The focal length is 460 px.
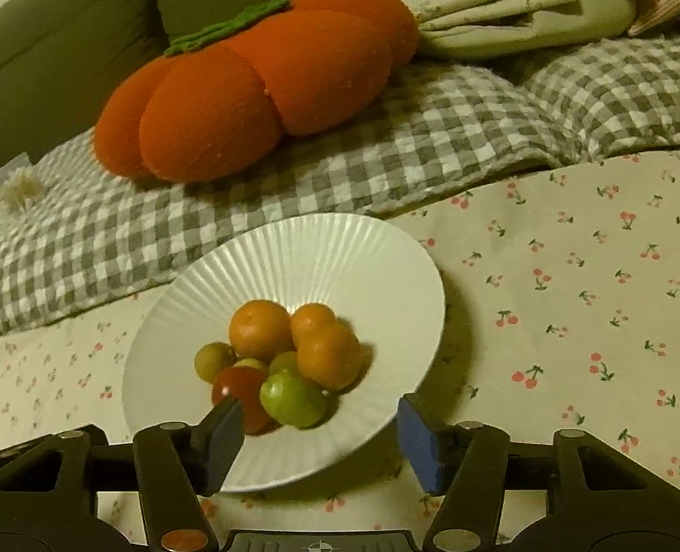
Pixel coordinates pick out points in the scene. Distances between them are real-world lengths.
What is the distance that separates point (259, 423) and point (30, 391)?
0.949 ft

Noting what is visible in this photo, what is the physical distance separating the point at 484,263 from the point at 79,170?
60.3 cm

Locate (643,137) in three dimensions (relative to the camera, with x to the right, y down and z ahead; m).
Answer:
(0.262, -0.122, 0.325)

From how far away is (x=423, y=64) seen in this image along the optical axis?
503 mm

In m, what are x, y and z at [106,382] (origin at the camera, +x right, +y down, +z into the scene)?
(-0.194, 0.088, 0.344)

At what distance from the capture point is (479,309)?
287mm

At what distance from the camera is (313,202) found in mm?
382

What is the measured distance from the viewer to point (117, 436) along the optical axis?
0.29 meters

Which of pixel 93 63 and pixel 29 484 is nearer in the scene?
pixel 29 484

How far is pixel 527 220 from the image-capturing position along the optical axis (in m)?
0.32

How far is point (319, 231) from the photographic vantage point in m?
0.34

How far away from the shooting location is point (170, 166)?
374mm

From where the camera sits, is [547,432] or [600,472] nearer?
[600,472]

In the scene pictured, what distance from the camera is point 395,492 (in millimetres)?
215

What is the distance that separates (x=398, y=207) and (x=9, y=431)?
16.10 inches

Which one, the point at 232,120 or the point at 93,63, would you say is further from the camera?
the point at 93,63

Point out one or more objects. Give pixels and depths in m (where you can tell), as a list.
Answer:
- orange pumpkin cushion [253,82]: 0.352 m
- white ribbed plate [384,262]: 0.301 m
- red tomato [242,386]
- green lime [292,399]: 0.226 m

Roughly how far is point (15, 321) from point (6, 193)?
0.833 ft
